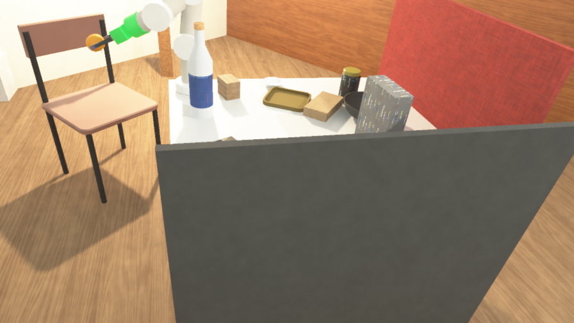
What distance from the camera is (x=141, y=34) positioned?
1.27 m

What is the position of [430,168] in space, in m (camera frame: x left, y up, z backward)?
(-0.308, -0.016, -0.814)

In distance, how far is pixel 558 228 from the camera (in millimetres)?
2244

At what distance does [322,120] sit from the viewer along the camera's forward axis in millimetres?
1327

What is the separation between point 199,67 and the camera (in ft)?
3.80

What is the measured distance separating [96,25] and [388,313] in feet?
6.50

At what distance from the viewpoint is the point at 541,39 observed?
0.95m

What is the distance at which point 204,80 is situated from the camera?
1.19 meters

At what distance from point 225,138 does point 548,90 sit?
85.9 centimetres

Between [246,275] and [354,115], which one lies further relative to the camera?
[354,115]

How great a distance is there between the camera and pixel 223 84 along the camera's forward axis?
137.9 cm

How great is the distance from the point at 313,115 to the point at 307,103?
3.46 inches

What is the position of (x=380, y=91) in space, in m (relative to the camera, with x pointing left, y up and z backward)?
(-0.272, 0.203, -1.107)

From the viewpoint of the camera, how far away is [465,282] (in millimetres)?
1142

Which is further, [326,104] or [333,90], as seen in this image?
[333,90]

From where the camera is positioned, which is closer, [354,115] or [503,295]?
[354,115]

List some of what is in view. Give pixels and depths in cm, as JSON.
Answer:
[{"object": "box", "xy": [323, 106], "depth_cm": 134.9}, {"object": "bowl", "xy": [273, 81], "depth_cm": 156.2}, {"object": "tray", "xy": [286, 99], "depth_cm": 144.5}]

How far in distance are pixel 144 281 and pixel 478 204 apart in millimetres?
1392
